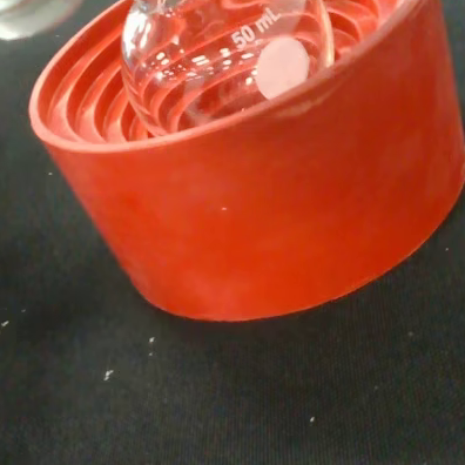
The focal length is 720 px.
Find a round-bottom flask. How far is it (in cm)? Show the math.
Pixel: (220, 39)
Opposite edges: (122, 50), (332, 48)
Size in the image = sqrt((332 - 122)**2 + (50 - 48)**2) = 210 px
Real size ~ 4.7 cm
Distance from the camera = focal length * real size / size in the image = 720 * 4.7 / 210 = 16.1 cm
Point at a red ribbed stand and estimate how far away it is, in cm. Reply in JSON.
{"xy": [264, 211], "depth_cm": 13.9}
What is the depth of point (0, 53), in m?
0.361
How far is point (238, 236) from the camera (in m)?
0.143
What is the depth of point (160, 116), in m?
0.163
